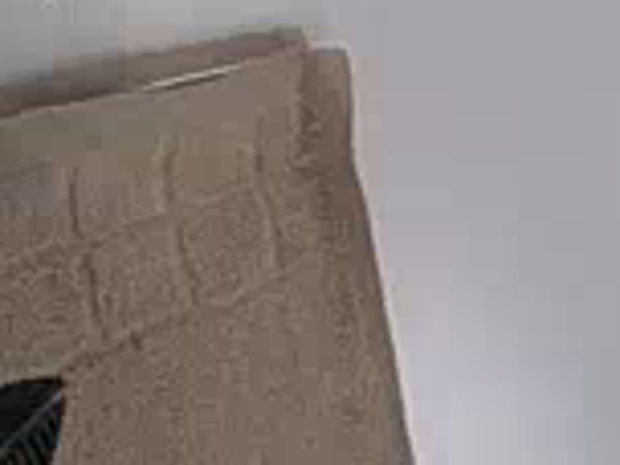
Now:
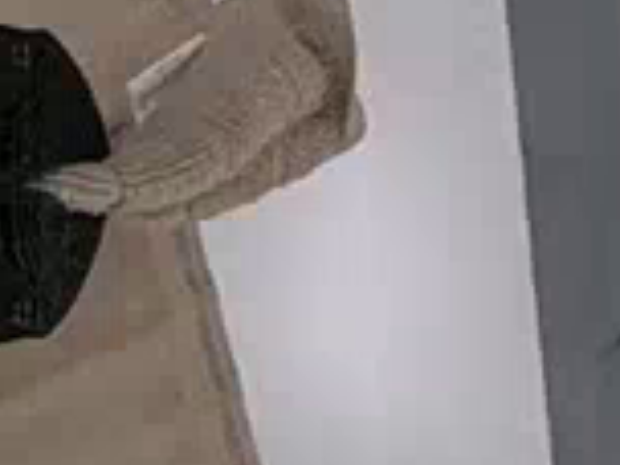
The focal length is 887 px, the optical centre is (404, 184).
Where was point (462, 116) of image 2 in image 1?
out of view
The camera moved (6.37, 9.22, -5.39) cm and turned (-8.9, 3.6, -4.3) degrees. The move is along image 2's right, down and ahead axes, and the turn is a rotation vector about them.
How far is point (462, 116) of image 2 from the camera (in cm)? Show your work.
Match in image 1: out of view, so can't triangulate
Depth ≈ 51.3 cm
